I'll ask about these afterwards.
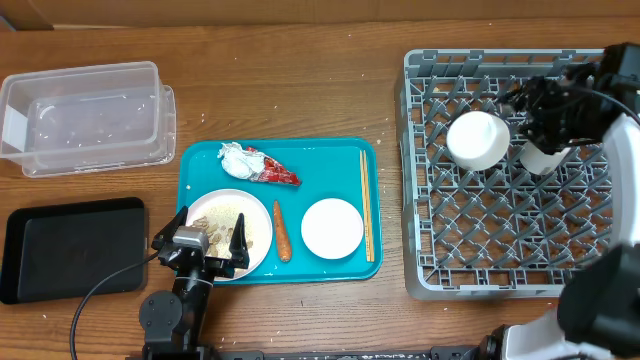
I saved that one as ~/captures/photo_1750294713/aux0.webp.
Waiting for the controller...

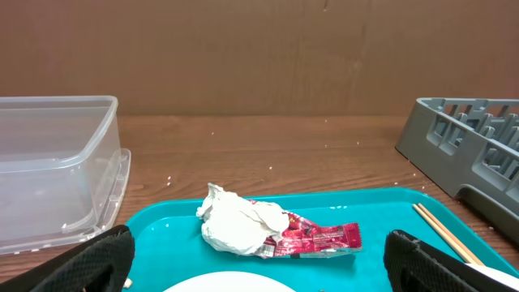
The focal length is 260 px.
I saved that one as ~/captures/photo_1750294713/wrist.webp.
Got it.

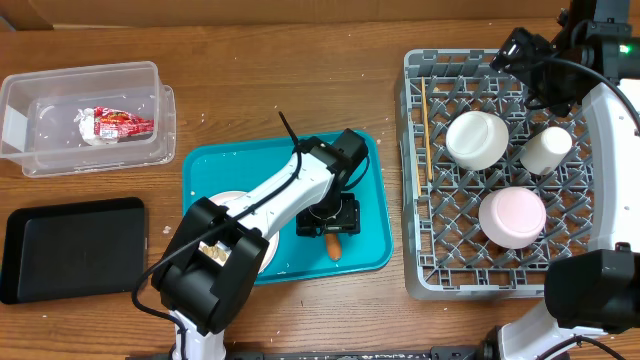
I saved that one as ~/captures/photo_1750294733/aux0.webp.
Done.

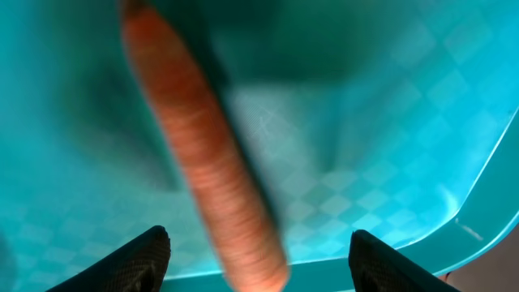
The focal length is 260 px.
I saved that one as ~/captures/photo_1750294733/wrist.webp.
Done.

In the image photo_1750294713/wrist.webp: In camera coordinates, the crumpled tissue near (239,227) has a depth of 0.270 m.
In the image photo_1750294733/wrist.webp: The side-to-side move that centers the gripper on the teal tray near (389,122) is 0.049 m to the right.
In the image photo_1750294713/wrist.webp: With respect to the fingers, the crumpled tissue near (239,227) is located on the left.
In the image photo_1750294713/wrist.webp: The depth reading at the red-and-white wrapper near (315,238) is 0.280 m.
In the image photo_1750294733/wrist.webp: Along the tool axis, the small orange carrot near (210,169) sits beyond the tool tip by 0.009 m.
